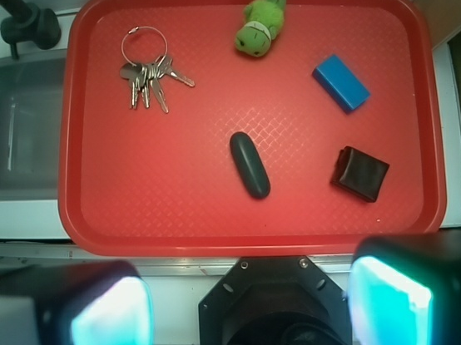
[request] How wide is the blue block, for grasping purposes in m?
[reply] 0.033
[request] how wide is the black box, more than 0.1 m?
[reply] no
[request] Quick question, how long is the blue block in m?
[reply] 0.059
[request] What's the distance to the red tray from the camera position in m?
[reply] 0.278
